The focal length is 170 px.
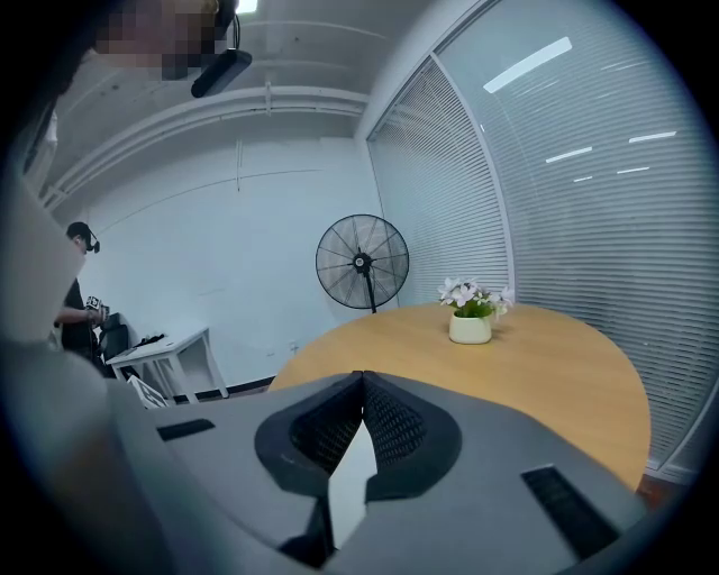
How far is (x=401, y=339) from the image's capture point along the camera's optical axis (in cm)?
55.0

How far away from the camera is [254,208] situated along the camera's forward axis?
137.1 cm

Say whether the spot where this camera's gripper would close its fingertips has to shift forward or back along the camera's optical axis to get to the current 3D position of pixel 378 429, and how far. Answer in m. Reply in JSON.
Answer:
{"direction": "back", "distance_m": 0.030}

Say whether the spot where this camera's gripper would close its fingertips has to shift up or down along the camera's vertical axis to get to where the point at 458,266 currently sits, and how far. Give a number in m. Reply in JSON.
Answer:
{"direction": "up", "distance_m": 0.175}

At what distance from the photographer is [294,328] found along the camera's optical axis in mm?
1557

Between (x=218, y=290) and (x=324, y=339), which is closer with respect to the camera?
(x=324, y=339)

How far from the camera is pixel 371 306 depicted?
1450mm

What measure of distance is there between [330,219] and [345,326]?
1229 mm

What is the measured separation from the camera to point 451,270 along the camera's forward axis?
103.2 cm

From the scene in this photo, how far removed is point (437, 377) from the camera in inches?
12.98

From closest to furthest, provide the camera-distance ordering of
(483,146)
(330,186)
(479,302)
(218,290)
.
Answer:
(479,302)
(483,146)
(218,290)
(330,186)

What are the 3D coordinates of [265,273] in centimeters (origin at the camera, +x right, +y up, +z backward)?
(-90.8, 11.9, -144.3)

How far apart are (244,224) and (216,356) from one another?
1313 millimetres

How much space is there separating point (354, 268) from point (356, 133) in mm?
1668

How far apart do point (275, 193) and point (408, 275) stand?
149.3cm

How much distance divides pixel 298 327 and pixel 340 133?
228.1 centimetres

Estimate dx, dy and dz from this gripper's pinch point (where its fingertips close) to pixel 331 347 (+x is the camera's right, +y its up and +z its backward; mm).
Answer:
(-106, -165, -472)

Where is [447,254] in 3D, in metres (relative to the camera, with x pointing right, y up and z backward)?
(0.546, 0.208, -1.031)

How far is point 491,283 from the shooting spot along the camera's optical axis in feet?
2.599

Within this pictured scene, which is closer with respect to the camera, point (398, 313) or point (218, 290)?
point (398, 313)

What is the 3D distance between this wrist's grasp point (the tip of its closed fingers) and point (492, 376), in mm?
353

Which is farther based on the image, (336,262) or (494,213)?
(336,262)

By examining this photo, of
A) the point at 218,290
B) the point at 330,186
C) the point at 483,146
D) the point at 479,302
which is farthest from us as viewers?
the point at 330,186

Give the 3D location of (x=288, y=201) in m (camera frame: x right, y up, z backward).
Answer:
(-0.738, 0.828, -1.477)

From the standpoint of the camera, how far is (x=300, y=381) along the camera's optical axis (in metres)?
0.397

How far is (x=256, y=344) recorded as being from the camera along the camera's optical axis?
142.9 centimetres

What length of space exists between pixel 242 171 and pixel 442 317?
6.911 feet
